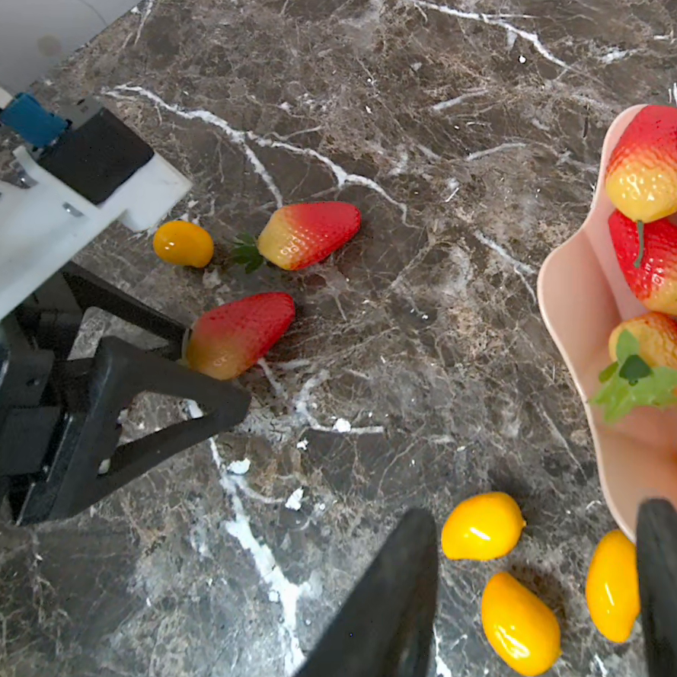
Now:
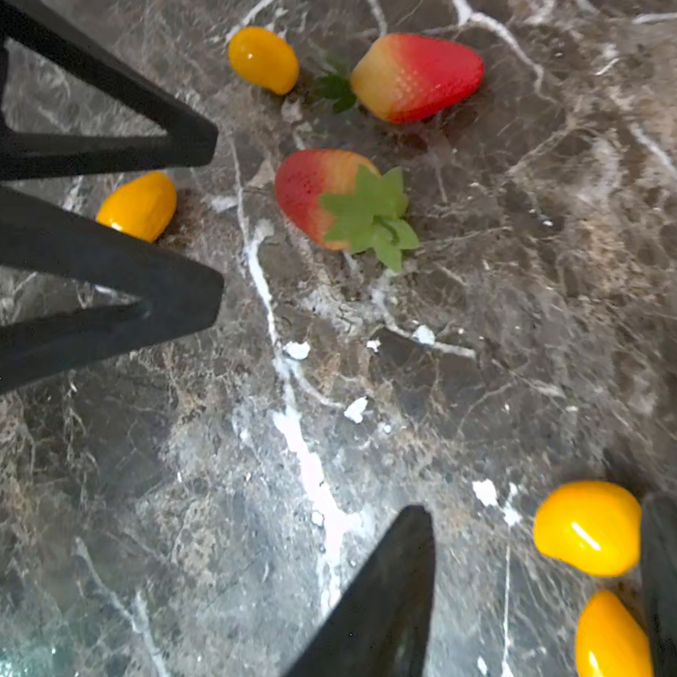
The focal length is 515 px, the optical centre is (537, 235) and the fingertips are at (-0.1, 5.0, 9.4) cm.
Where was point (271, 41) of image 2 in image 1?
[188, 228]
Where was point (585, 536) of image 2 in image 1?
[480, 534]
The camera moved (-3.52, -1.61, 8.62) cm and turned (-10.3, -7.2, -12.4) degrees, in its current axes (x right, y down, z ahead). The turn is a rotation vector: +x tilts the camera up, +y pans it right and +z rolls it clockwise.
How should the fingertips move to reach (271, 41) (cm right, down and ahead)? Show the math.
In image 1: (188, 228)
Lens distortion: small, but non-square pixels can throw off triangulation
Estimated depth ≈ 26.2 cm
Right of the camera ≈ -13.6 cm
Down from the camera ≈ -9.3 cm
From the fingertips = (right, down, depth) - fingertips = (-13.6, -9.3, 26.2) - (-0.1, 5.0, 9.4) = (-13.5, -14.3, 16.8) cm
Between the fingers? no
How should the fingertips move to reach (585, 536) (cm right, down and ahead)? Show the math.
In image 1: (480, 534)
Lens distortion: small
With the camera's turn undone = (480, 534) rotated by (10.3, 7.2, 12.4) degrees = (499, 408)
Shift in y = 408 - 536 = -128 px
Pixels from centre = 408 - 235 = 173 px
Depth = (focal length * move down - pixels from centre * move ahead) / shift = (515 * (-1.61) - 173 * 8.62) / (-128) = (-829.15 - 1491.26) / (-128) = -2320.41 / (-128) = 18.1 cm
Right of the camera ≈ 1.7 cm
Down from the camera ≈ 9.9 cm
From the fingertips = (right, down, depth) - fingertips = (1.7, 9.9, 18.1) - (-0.1, 5.0, 9.4) = (1.8, 4.9, 8.7) cm
Between the fingers? no
